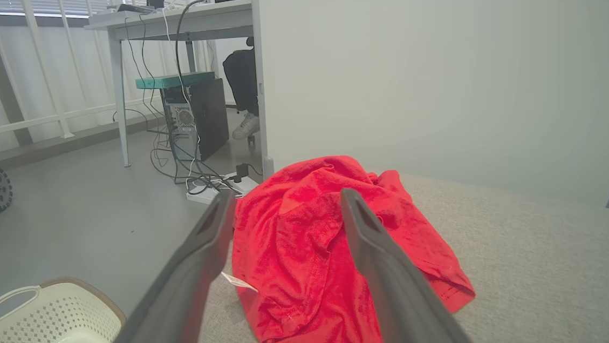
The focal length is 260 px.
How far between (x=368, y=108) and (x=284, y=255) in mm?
617

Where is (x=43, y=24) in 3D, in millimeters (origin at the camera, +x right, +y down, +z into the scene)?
(-1604, -909, 1496)

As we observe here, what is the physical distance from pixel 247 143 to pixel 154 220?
1.025 meters

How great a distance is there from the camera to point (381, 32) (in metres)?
0.699

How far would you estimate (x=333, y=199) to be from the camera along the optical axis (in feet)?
0.895

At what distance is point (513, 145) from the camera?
0.673 meters

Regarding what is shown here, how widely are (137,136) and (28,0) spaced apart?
3.413 ft

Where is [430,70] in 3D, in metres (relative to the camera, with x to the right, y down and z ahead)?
(0.323, -0.258, 0.689)

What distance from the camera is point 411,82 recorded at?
2.350ft

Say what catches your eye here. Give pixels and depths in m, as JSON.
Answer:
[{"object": "garment", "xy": [313, 242], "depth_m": 0.273}]

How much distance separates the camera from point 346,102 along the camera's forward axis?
0.803m

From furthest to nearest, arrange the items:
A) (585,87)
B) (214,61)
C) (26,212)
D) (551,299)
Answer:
(214,61) → (26,212) → (585,87) → (551,299)

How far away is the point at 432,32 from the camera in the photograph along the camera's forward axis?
2.156 ft

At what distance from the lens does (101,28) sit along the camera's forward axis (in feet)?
3.820

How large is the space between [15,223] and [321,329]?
4.721ft

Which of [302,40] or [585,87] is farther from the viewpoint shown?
[302,40]

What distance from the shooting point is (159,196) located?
1.190m

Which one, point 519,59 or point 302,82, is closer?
point 519,59
